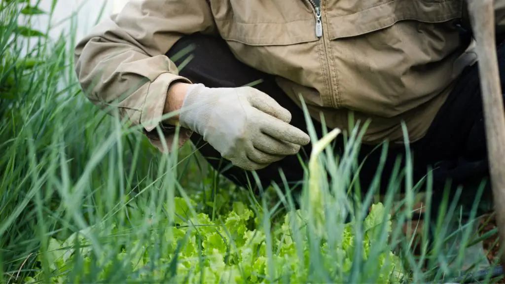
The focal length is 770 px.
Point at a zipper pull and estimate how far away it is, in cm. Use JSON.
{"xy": [318, 23], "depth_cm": 119.6}
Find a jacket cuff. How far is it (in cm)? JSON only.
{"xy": [158, 114], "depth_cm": 117.1}
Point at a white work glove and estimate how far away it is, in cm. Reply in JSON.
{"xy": [242, 124], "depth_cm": 112.6}
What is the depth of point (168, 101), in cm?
120.4
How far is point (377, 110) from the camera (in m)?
1.244
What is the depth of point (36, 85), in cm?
125.8
